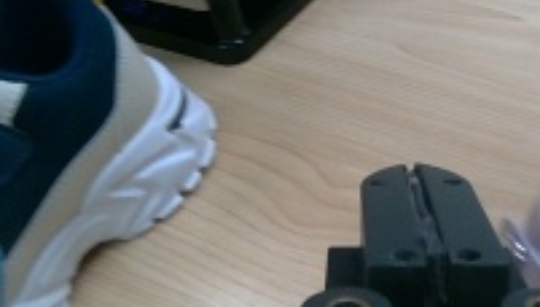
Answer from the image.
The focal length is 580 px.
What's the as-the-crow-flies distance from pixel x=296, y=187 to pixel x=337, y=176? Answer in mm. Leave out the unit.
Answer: 19
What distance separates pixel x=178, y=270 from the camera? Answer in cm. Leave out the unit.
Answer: 24.1
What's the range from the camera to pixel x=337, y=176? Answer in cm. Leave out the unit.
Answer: 26.1
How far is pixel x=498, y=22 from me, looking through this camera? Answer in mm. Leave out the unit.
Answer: 325
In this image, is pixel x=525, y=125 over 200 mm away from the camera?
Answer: Yes.
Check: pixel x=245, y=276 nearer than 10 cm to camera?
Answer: No.
